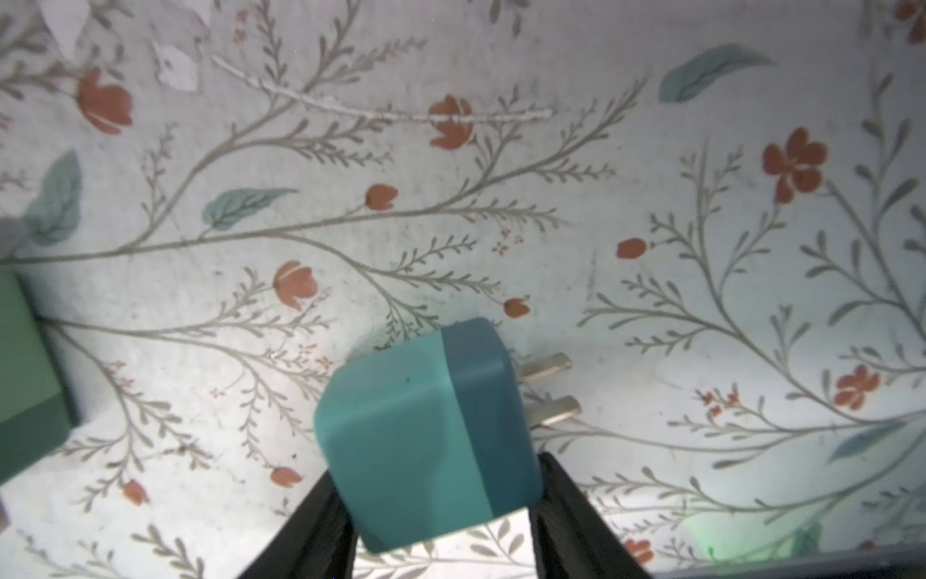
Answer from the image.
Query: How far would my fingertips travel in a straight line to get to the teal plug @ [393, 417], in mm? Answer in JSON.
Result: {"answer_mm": 37}
